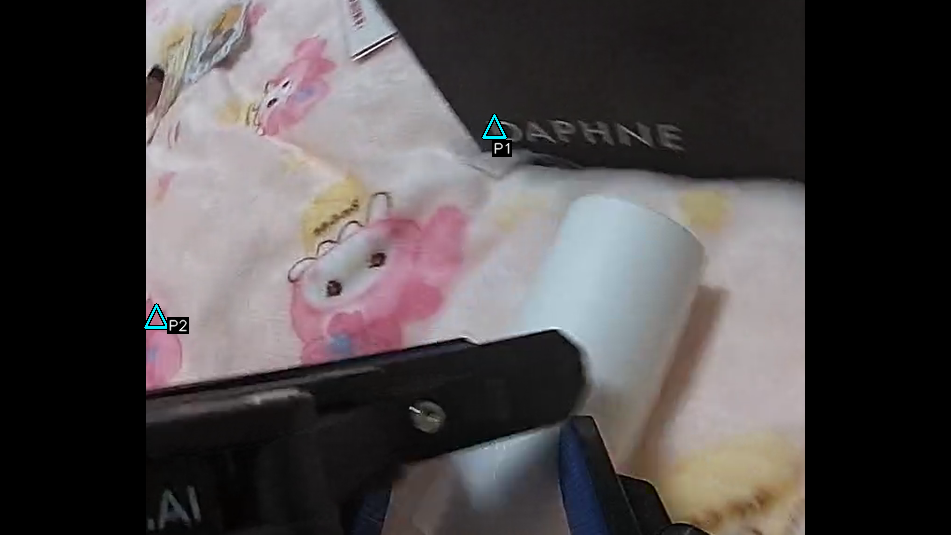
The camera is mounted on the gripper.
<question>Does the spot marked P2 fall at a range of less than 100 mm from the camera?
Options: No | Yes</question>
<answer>No</answer>
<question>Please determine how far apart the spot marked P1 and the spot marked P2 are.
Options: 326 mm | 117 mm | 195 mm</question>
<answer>195 mm</answer>
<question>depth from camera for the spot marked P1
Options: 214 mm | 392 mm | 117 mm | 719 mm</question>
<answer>214 mm</answer>
